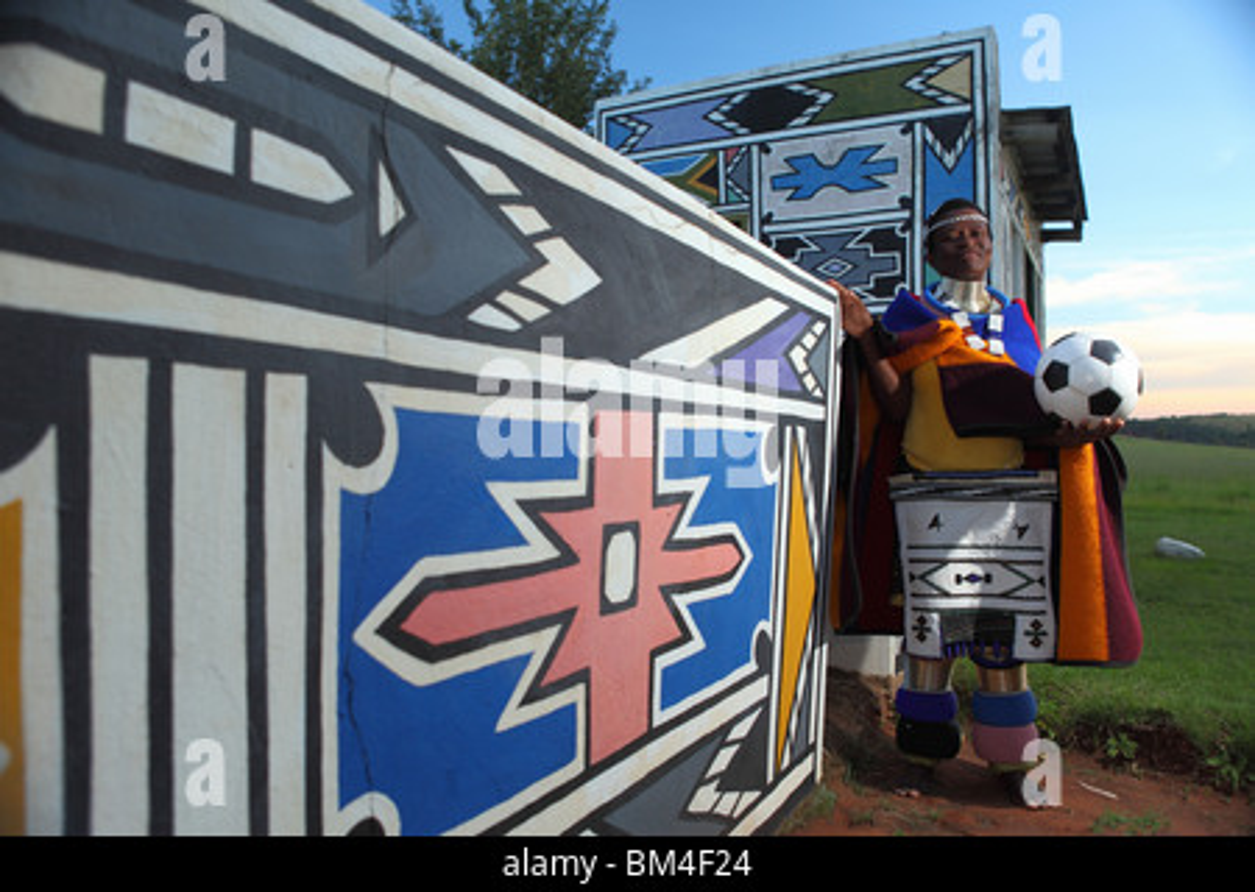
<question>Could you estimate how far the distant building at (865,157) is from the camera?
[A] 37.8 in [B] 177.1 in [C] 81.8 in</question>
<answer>B</answer>
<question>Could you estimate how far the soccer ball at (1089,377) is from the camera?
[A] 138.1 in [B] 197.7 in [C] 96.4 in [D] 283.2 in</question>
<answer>C</answer>
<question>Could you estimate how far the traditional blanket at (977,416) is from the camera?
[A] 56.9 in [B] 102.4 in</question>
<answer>B</answer>
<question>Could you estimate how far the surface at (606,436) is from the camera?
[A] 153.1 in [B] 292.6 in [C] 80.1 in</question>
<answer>C</answer>
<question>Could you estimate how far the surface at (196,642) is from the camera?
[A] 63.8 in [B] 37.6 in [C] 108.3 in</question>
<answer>A</answer>
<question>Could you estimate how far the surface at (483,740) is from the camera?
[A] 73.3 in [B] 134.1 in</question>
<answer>A</answer>
